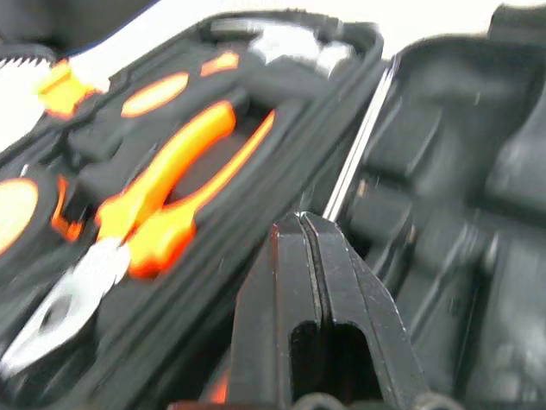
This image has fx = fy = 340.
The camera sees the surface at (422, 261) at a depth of 103 millimeters.
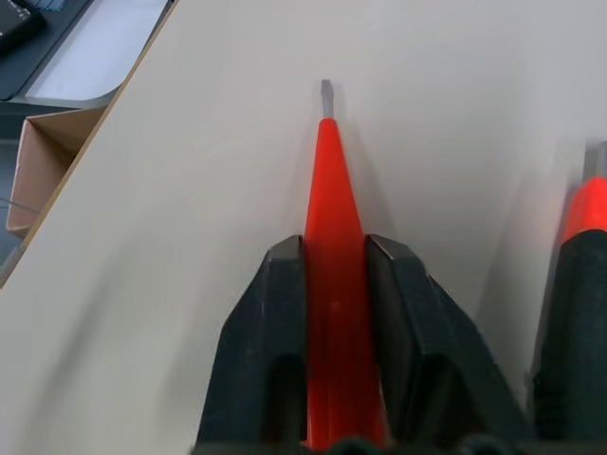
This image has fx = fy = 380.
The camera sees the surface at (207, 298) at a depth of 97 millimeters.
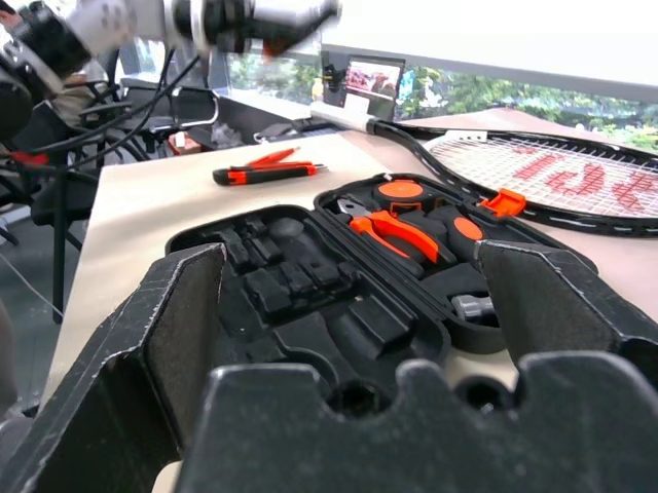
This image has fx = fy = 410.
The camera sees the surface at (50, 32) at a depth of 339 millimeters.
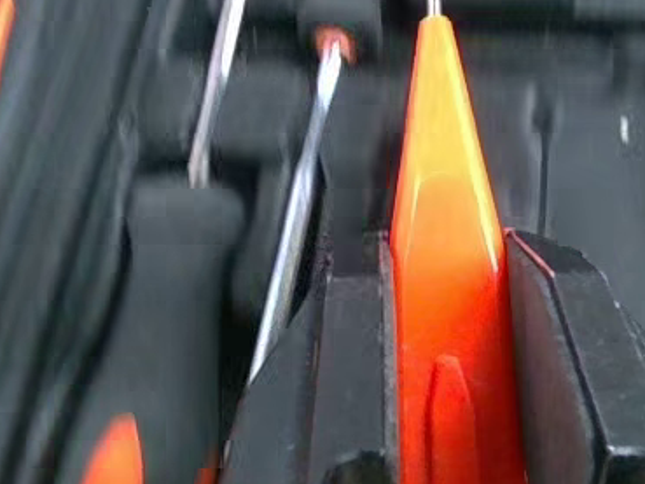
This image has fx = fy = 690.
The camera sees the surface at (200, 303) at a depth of 124 millimeters.
